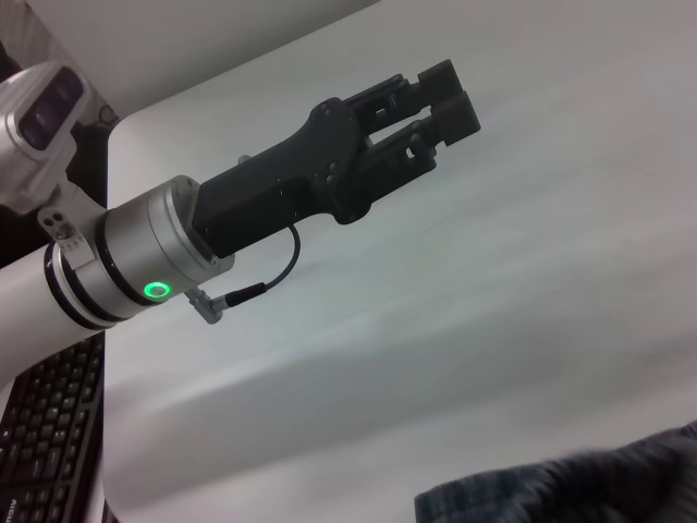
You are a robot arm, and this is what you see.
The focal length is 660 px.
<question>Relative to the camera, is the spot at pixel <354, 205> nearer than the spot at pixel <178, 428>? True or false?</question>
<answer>True</answer>
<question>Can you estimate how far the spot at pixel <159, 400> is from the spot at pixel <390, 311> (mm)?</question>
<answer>I'd say 166 mm.</answer>
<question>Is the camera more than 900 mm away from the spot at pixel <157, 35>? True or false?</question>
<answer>False</answer>
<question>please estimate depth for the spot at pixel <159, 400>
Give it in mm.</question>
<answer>Roughly 443 mm from the viewpoint.</answer>
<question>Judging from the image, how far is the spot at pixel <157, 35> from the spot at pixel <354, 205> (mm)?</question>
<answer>They're about 426 mm apart.</answer>
